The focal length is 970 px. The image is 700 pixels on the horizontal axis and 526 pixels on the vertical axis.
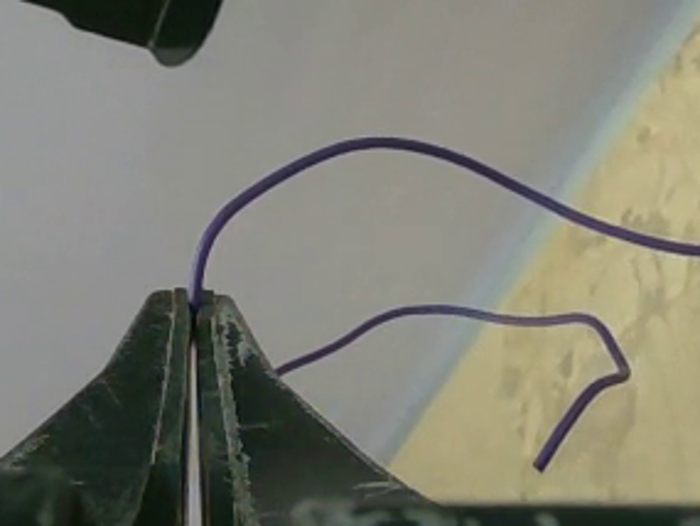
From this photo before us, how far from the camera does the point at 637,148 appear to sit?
2.472 feet

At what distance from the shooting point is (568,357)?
2.569 ft

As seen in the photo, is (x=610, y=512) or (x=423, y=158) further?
(x=423, y=158)

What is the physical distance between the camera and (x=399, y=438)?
96.0cm

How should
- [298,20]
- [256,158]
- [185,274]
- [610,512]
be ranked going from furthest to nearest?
[185,274] > [256,158] > [298,20] > [610,512]

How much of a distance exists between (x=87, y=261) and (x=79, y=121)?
13.2 cm

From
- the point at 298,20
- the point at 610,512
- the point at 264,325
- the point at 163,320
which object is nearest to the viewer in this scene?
the point at 610,512

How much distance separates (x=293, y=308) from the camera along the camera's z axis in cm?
85.6

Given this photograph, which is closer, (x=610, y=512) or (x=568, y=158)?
(x=610, y=512)

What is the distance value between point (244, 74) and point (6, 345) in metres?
0.315

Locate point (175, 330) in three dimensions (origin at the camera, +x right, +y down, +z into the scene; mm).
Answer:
(-22, 9, 123)

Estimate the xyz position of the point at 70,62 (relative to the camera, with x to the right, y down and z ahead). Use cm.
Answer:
(-19.5, -14.0, 64.9)

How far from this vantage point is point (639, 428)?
714 millimetres

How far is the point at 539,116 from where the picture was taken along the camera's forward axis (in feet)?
2.591

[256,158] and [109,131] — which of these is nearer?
[109,131]

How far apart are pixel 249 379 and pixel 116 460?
0.085 ft

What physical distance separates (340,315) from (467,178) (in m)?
0.170

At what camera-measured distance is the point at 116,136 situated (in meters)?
0.696

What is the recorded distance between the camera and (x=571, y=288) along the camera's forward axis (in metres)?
0.791

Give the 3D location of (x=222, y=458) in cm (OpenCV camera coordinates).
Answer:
(-1.1, 1.7, 8.4)

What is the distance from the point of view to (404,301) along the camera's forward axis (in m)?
0.882

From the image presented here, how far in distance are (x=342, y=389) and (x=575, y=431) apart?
24.7cm

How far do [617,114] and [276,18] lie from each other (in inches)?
11.08
